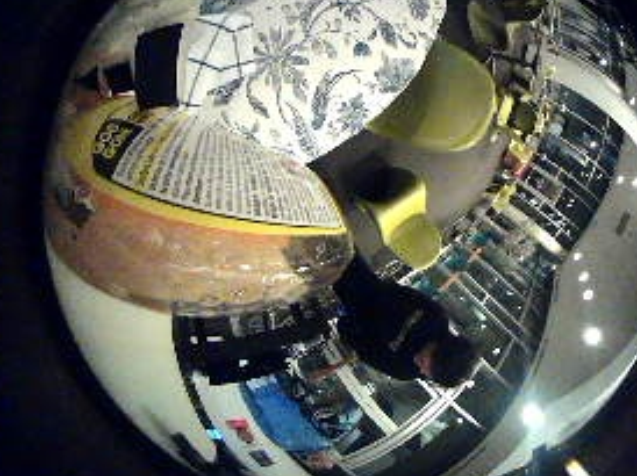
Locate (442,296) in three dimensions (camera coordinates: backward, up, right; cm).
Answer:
(-323.4, -143.4, 263.0)

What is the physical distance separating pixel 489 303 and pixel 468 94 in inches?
194.63

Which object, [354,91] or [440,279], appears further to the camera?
[440,279]

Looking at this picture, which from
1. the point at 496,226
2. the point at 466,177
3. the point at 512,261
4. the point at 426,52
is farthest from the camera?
the point at 496,226

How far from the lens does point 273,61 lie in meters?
0.176

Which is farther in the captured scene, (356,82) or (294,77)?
(356,82)

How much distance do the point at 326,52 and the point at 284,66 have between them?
7.4 cm

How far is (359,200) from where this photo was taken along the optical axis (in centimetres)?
143.5

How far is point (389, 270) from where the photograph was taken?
2.841 m

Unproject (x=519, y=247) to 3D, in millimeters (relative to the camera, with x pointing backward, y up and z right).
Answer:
(-2702, -615, 5125)

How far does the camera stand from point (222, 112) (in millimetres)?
210

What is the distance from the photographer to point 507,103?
88.6cm

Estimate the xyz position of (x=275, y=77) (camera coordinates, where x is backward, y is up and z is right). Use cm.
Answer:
(-19.6, 23.1, -8.1)

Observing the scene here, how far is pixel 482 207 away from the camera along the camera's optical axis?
3460 mm

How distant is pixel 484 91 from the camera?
27.8 cm

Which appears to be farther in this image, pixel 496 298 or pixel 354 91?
pixel 496 298

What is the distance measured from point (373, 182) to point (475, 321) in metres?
4.290

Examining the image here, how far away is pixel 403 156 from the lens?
147.2 centimetres

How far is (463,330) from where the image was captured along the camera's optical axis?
2.970 metres

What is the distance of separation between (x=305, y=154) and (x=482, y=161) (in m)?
3.860

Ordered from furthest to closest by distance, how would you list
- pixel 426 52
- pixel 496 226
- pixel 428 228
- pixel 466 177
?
pixel 496 226, pixel 466 177, pixel 428 228, pixel 426 52

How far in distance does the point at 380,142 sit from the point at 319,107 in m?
1.294

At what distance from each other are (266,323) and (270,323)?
0.037m
